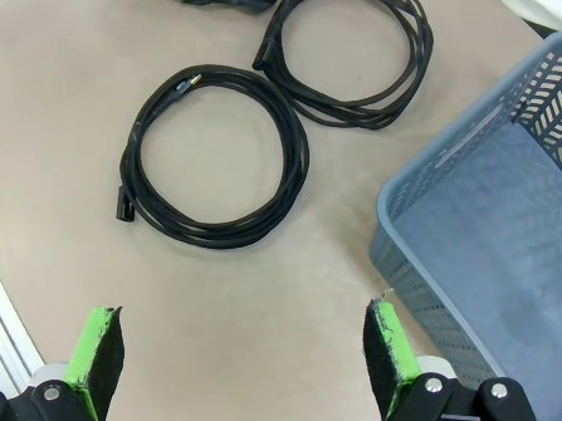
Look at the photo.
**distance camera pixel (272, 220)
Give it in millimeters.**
371 millimeters

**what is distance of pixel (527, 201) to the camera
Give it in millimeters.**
374 millimeters

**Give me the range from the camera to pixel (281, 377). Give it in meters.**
0.350 meters

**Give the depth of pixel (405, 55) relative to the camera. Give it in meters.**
0.418 meters

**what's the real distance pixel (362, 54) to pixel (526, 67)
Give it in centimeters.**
17.8 centimeters

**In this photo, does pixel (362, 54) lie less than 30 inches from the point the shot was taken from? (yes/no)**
yes

